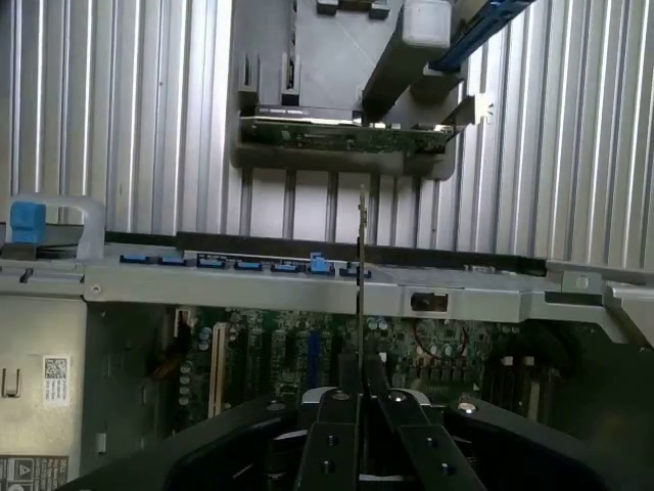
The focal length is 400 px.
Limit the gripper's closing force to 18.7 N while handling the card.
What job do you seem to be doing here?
I seem to be putting a card into an open computer or taking one out of it.
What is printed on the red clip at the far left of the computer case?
The clip there is blue, not red.
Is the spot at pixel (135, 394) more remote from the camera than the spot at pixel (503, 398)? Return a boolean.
false
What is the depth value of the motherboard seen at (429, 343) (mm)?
368 mm
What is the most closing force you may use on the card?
I may use at most 18.7 N of closing force on the card.
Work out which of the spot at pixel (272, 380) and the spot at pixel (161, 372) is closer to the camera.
the spot at pixel (161, 372)
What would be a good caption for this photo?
A robot gripper holds a thin card above an open computer case on a ribbed metal surface.
